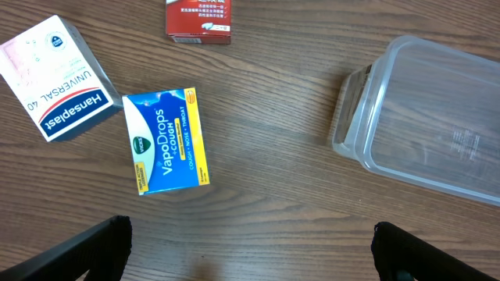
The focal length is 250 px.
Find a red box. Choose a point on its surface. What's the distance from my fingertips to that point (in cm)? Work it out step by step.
Where the fingertips would meet: pixel (248, 231), depth ≈ 9.5 cm
Red box: pixel (198, 18), depth ≈ 27.6 cm
Forward = object depth - fingertip depth = 27.6 - 9.5 = 18.1 cm
Right of the fingertips ≈ -5.6 cm
Down from the fingertips ≈ -16.8 cm
Distance = √(forward² + right² + down²) = √(18.1² + (-5.6)² + (-16.8)²) = 25.3 cm
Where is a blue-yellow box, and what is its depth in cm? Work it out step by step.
Position in the image: (162, 114)
Opposite edges: (158, 91), (173, 189)
Apparent size = √((173 - 158)² + (189 - 91)²) = 99 px
Physical size ≈ 11.0 cm
Depth = focal length × physical size / apparent size = 250 × 11.0 / 99 = 27.8 cm
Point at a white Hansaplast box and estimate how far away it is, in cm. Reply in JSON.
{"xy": [51, 69], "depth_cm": 25.9}
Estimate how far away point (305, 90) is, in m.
0.325
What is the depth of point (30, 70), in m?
0.257
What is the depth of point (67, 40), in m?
0.260
